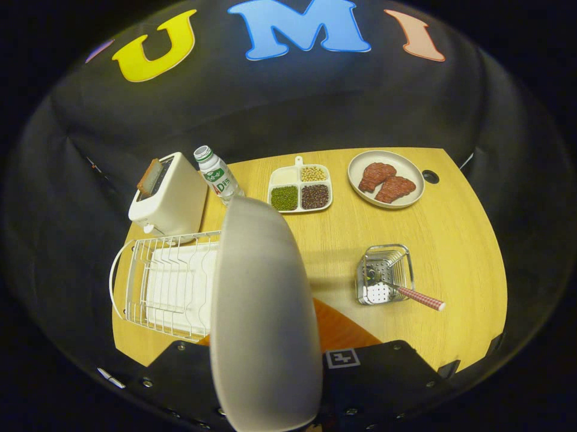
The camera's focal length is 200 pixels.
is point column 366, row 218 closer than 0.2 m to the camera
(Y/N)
N
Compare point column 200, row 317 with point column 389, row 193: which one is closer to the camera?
Point column 200, row 317
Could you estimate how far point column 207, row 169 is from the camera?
About 0.378 m
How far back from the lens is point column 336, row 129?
About 0.565 m
